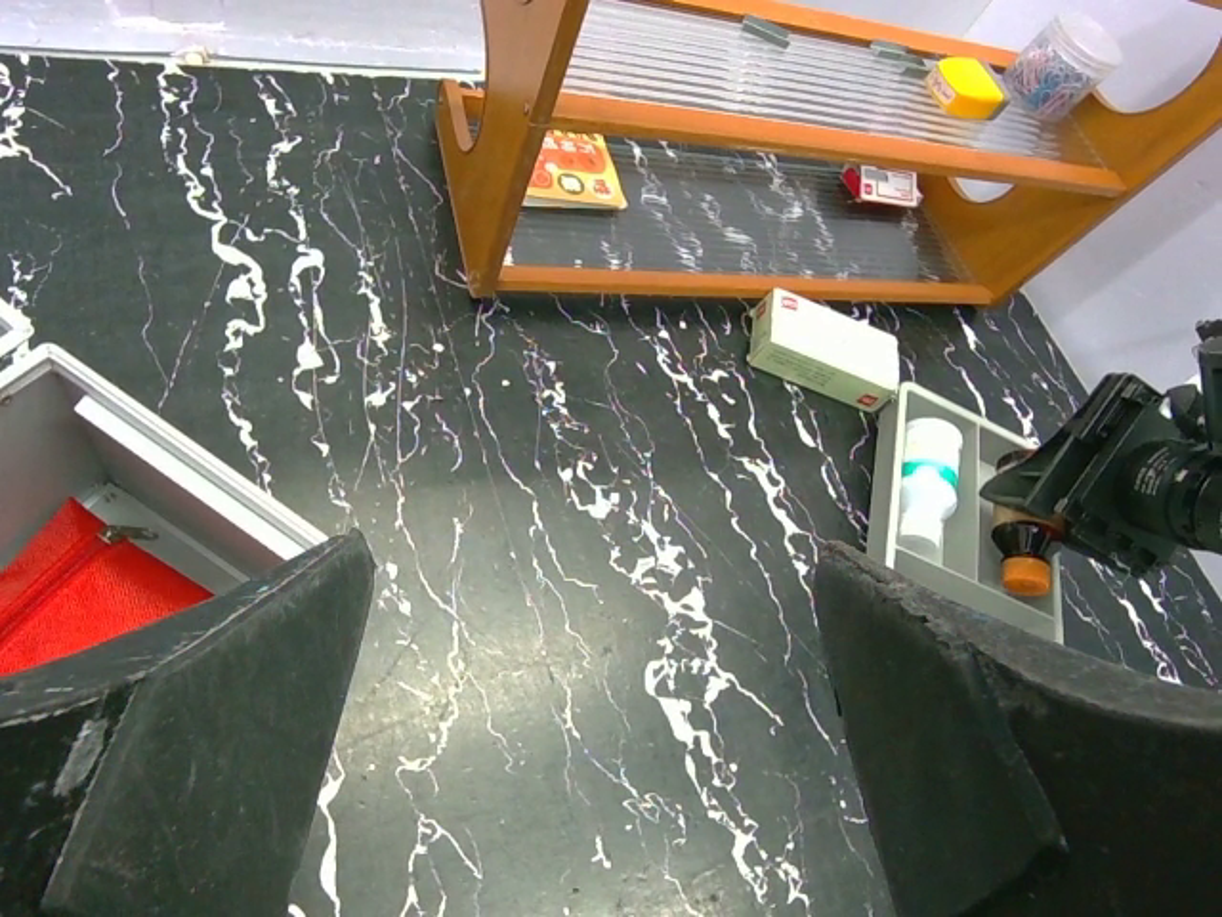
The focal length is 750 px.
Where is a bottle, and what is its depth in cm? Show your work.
Pixel: (930, 440)
Opposite edges: (900, 487), (955, 492)
Span in pixels = √((955 - 900)² + (492 - 487)²) = 55 px
Actual span ≈ 3.8 cm
Depth = focal length × actual span / span in pixels = 750 × 3.8 / 55 = 51.8 cm
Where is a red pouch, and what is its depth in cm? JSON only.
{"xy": [79, 587], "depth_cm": 33.7}
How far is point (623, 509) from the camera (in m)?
0.48
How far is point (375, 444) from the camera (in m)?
0.44
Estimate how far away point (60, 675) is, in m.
0.08
